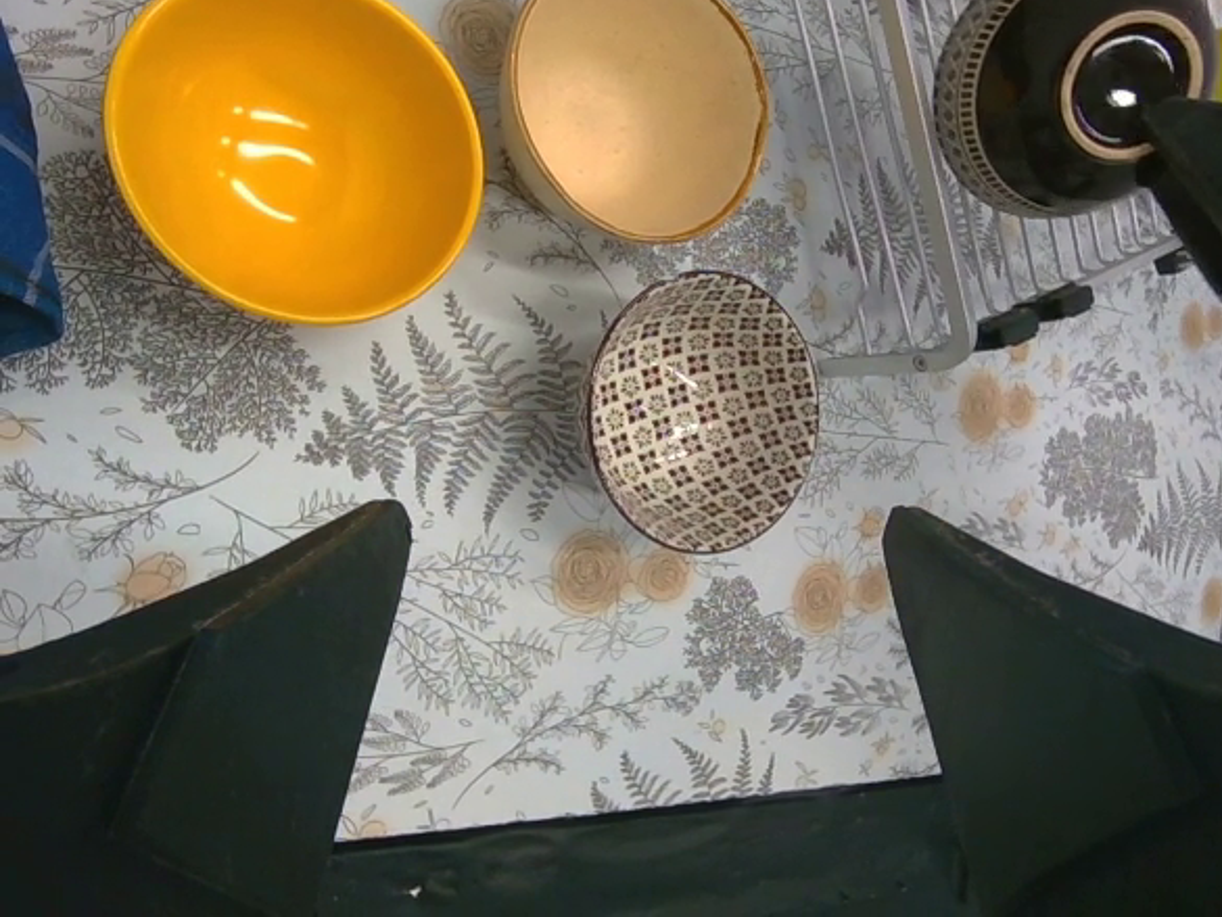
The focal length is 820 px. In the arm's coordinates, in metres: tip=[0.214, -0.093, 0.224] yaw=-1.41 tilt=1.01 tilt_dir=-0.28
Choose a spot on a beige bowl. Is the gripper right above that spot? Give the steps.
Beige bowl: at (633, 82)
Where the gripper would land: (356, 466)
Error right in the image ≈ 0.101 m
Error up in the image ≈ 0.160 m
Image right, in the arm's axes = (cos(yaw), sin(yaw)) = (cos(-1.41), sin(-1.41)) = (0.160, -0.987)
Image up, in the arm's axes = (-sin(yaw), cos(yaw)) = (0.987, 0.160)
Move = error right × image right + error up × image up = 0.101 × (0.160, -0.987) + 0.160 × (0.987, 0.160) = (0.174, -0.074) m
Goal = tip + move = (0.214, -0.093) + (0.174, -0.074) = (0.388, -0.167) m
Distance to move = √(0.174² + (-0.074)²) = 0.189 m
Lined up (within 0.02 m)? 0.189 ≥ 0.02, so no
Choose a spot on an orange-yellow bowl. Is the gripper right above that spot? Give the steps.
Orange-yellow bowl: at (295, 145)
Where the gripper would land: (356, 466)
Error right in the image ≈ -0.028 m
Error up in the image ≈ 0.115 m
Image right, in the arm's axes = (cos(yaw), sin(yaw)) = (cos(-1.41), sin(-1.41)) = (0.160, -0.987)
Image up, in the arm's axes = (-sin(yaw), cos(yaw)) = (0.987, 0.160)
Move = error right × image right + error up × image up = -0.028 × (0.160, -0.987) + 0.115 × (0.987, 0.160) = (0.109, 0.046) m
Goal = tip + move = (0.214, -0.093) + (0.109, 0.046) = (0.323, -0.047) m
Distance to move = √(0.109² + 0.046²) = 0.118 m
Lined up (within 0.02 m)? 0.118 ≥ 0.02, so no
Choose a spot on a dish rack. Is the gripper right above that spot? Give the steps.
Dish rack: at (945, 289)
Where the gripper would land: (356, 466)
Error right in the image ≈ 0.231 m
Error up in the image ≈ 0.078 m
Image right, in the arm's axes = (cos(yaw), sin(yaw)) = (cos(-1.41), sin(-1.41)) = (0.160, -0.987)
Image up, in the arm's axes = (-sin(yaw), cos(yaw)) = (0.987, 0.160)
Move = error right × image right + error up × image up = 0.231 × (0.160, -0.987) + 0.078 × (0.987, 0.160) = (0.114, -0.216) m
Goal = tip + move = (0.214, -0.093) + (0.114, -0.216) = (0.328, -0.309) m
Distance to move = √(0.114² + (-0.216)²) = 0.244 m
Lined up (within 0.02 m)? 0.244 ≥ 0.02, so no
